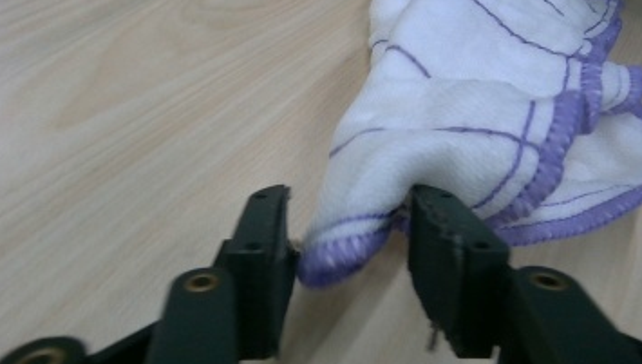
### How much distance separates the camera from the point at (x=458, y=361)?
It's about 118mm away.

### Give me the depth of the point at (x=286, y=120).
It's about 158mm away.

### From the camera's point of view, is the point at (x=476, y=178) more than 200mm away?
no

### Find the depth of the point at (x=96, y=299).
Roughly 110mm from the viewpoint.

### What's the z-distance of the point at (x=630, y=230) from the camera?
About 157mm from the camera.

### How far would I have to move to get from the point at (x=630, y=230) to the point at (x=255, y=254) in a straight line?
My estimate is 161mm.

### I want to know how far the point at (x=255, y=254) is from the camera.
Estimated at 71mm.

